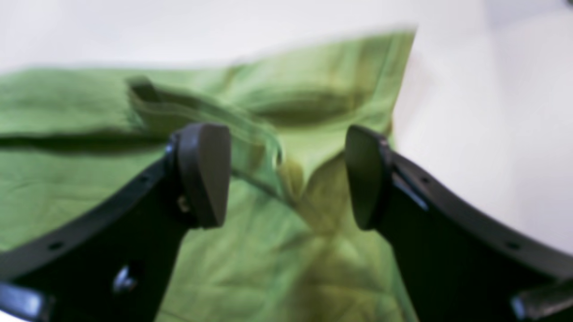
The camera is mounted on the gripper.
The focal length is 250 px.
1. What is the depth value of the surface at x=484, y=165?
Roughly 186 mm
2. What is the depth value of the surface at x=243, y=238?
Roughly 172 mm
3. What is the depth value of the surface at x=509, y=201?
Roughly 177 mm
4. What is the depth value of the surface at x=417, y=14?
Roughly 229 mm
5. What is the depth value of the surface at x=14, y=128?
Roughly 203 mm
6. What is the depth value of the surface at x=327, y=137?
Roughly 173 mm
